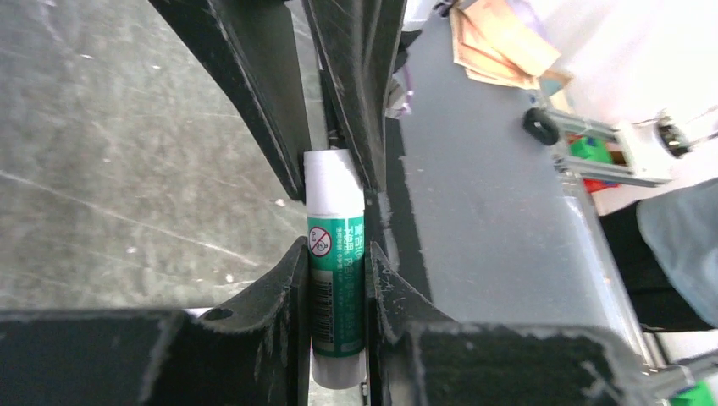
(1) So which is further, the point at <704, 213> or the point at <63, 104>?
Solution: the point at <704, 213>
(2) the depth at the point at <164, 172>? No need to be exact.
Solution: 39 centimeters
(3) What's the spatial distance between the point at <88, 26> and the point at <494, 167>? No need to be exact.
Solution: 62 centimeters
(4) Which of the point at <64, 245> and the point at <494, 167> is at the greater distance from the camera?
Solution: the point at <494, 167>
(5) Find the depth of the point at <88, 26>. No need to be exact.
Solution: 41 centimeters
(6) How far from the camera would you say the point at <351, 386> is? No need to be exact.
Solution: 12 centimeters
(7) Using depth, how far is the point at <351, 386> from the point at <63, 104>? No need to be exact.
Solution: 42 centimeters
